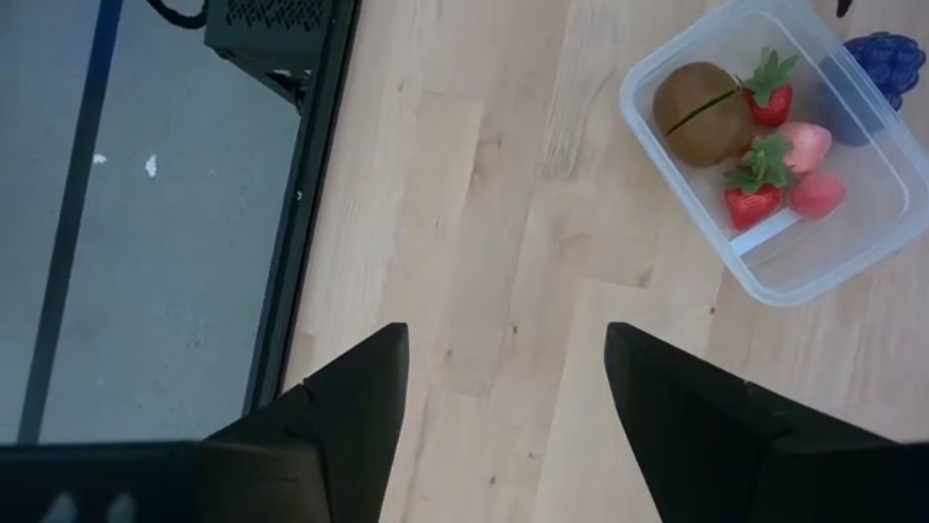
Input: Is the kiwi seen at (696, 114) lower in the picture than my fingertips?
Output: No.
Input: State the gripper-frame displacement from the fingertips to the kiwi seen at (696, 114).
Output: 13 cm to the right, 5 cm up and 20 cm forward.
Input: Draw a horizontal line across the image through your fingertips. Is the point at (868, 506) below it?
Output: Yes.
